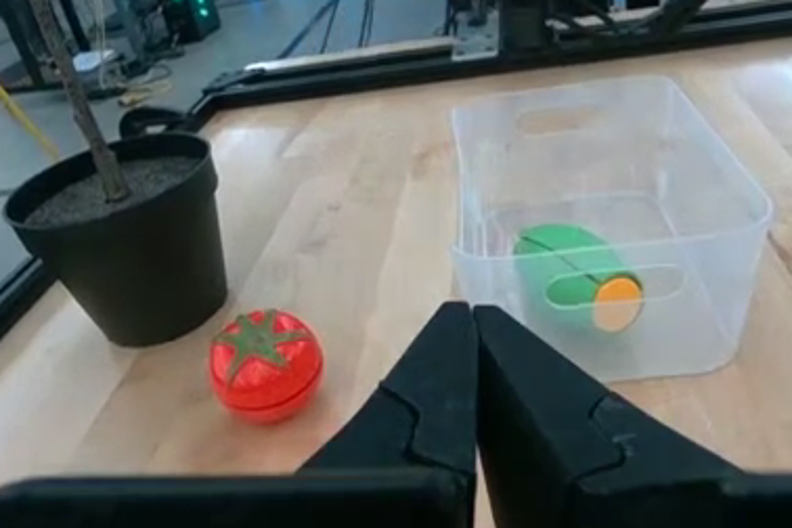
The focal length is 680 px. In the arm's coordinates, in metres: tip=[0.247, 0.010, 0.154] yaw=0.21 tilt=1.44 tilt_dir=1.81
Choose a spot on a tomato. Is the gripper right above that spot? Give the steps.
Tomato: pixel (267, 359)
Spot straight below the gripper: below the image
Offset right in the image ≈ -0.104 m
Offset up in the image ≈ 0.164 m
Image right, in the arm's axes = (cos(yaw), sin(yaw)) = (cos(0.21), sin(0.21)) = (0.978, 0.208)
Image up, in the arm's axes = (-sin(yaw), cos(yaw)) = (-0.208, 0.978)
Move = offset right · image right + offset up · image up = -0.104 · (0.978, 0.208) + 0.164 · (-0.208, 0.978) = (-0.136, 0.139) m
New position = tip + move = (0.247, 0.010) + (-0.136, 0.139) = (0.111, 0.149) m
Length of the move = √((-0.136)² + 0.139²) = 0.194 m
Lined up (within 0.02 m)? 0.194 ≥ 0.02, so no
